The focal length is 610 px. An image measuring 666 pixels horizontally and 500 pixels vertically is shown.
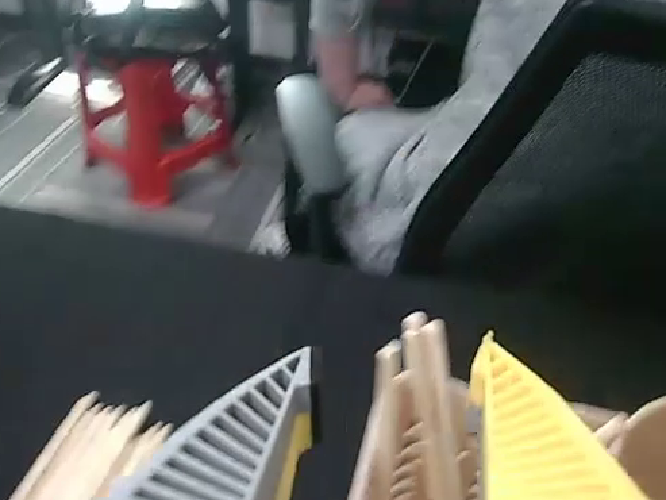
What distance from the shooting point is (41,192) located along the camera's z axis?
1602 mm

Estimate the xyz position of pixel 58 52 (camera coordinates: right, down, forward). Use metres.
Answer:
(-0.914, -0.660, 2.094)

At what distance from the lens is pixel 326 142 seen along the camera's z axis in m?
0.73

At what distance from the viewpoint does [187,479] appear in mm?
88

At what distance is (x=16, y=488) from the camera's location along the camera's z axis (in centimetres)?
34.6

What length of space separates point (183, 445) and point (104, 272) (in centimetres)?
39.0

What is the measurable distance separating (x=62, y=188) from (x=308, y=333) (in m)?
1.39

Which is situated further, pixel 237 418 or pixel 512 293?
pixel 512 293

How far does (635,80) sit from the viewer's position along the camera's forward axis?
1.419 feet

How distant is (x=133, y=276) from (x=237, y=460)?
0.38 m

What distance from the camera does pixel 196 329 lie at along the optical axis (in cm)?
42.6

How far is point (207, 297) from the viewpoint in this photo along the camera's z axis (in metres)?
0.45

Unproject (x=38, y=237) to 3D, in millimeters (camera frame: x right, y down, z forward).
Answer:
(-225, -10, 480)

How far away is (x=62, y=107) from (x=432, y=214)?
5.383 ft

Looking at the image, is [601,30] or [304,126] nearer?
[601,30]

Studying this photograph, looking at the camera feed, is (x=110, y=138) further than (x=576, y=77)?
Yes

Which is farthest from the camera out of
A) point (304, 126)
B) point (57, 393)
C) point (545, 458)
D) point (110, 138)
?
point (110, 138)

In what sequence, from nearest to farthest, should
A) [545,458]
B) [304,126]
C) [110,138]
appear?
[545,458]
[304,126]
[110,138]

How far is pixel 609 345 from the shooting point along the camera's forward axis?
17.02 inches

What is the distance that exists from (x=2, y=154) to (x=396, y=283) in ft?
5.19

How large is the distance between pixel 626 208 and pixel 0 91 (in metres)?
1.93

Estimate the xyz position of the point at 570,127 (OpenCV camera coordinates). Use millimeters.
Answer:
(186, -96, 477)

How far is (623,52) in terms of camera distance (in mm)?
409
